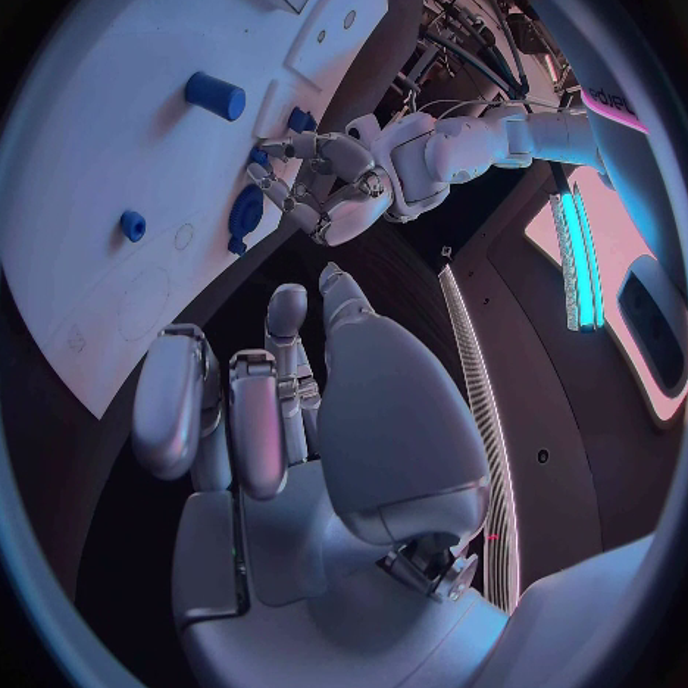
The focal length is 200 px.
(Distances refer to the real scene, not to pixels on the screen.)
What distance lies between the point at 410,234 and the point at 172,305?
116.73 inches

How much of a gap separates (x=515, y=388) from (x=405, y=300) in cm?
130.2

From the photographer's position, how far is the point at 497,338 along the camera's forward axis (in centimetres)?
182.3

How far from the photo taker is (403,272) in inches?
76.91

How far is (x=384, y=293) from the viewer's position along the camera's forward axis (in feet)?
4.996

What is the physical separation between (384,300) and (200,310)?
4.415 feet

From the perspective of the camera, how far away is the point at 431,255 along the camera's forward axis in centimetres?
278.9

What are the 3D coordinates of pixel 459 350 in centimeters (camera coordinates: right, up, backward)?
(143.6, -6.8, -222.5)

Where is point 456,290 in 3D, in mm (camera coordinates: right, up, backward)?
(1630, 619, -2562)

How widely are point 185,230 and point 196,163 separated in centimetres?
5.3

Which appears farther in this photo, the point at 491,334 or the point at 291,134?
the point at 491,334

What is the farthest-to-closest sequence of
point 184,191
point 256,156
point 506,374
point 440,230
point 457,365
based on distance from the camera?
point 440,230 > point 457,365 > point 506,374 > point 256,156 > point 184,191

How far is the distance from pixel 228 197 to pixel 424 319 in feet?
6.196

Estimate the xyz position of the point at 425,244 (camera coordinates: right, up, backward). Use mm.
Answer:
(1225, 1187, -2680)

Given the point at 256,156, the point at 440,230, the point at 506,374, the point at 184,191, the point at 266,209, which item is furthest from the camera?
the point at 440,230

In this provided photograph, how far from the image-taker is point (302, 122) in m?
0.170

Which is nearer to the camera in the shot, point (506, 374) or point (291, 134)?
point (291, 134)

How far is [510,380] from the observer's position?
1.553 m

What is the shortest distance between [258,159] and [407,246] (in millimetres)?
2635

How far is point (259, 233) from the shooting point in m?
0.315

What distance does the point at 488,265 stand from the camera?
216.8 cm

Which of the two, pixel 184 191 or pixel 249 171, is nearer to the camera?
pixel 184 191

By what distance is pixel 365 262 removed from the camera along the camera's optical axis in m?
1.524
